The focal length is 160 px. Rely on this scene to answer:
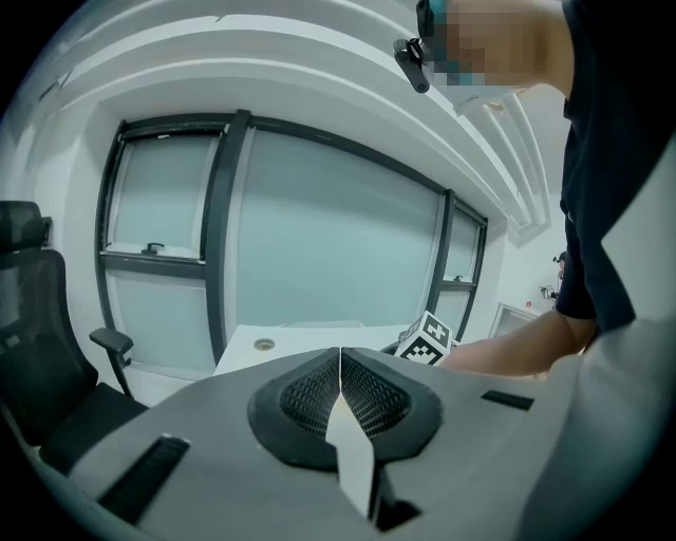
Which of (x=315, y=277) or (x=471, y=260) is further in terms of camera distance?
(x=471, y=260)

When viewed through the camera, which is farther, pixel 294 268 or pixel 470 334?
pixel 470 334

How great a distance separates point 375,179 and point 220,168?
966 millimetres

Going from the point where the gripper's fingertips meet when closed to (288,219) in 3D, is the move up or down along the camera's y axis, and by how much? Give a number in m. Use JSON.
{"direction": "up", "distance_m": 0.347}

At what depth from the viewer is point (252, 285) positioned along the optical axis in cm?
87.7

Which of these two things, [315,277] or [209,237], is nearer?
[209,237]

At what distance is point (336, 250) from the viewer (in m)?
1.027

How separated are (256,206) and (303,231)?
1.023 ft

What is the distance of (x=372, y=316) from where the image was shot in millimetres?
1236

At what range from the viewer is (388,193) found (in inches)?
42.97

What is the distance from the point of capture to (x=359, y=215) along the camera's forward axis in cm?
104.0

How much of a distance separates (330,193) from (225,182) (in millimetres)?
597

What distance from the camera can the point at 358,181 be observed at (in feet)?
3.261

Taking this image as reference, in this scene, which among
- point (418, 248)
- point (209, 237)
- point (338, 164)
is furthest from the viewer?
point (418, 248)

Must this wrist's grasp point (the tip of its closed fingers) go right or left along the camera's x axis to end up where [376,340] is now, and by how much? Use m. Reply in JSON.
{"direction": "right", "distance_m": 0.137}

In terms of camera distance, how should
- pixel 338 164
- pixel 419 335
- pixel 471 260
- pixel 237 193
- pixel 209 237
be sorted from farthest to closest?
pixel 471 260
pixel 338 164
pixel 237 193
pixel 209 237
pixel 419 335

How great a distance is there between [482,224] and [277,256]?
91.38 inches

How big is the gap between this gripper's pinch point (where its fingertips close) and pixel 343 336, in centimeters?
53.3

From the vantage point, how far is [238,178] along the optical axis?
72.4 cm

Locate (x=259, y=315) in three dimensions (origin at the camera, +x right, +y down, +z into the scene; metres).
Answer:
(-0.505, 0.290, 0.920)

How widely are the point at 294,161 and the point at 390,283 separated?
110.1 centimetres

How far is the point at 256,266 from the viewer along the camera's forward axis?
867 millimetres

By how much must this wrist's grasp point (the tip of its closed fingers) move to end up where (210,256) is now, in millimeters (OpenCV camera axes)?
(-659, -120, 566)

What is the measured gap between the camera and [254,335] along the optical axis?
0.487 metres

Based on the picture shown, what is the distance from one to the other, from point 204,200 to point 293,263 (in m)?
0.606

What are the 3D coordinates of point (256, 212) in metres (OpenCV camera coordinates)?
(-0.471, -0.319, 0.812)

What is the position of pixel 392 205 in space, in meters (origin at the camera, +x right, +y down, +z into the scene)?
(0.397, -0.482, 1.121)
